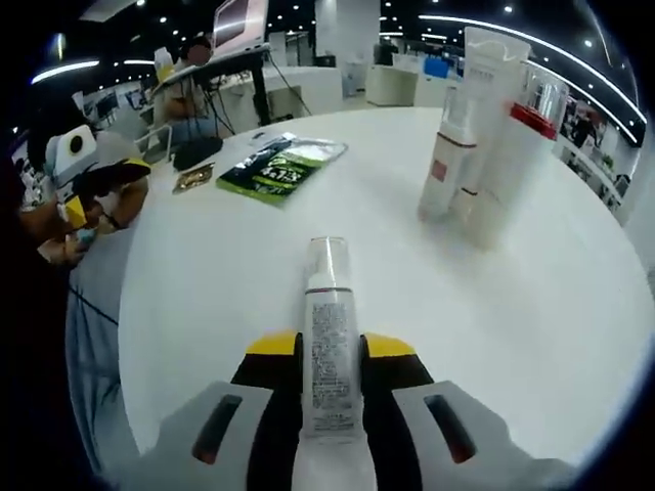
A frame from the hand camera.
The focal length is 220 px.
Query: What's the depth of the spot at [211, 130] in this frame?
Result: approximately 71.8cm
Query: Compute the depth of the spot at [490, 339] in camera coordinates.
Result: approximately 11.4cm
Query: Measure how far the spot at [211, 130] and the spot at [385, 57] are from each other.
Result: approximately 320.5cm
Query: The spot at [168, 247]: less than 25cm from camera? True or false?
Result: true
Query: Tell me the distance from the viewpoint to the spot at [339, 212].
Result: approximately 20.2cm
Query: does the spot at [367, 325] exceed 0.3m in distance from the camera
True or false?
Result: false
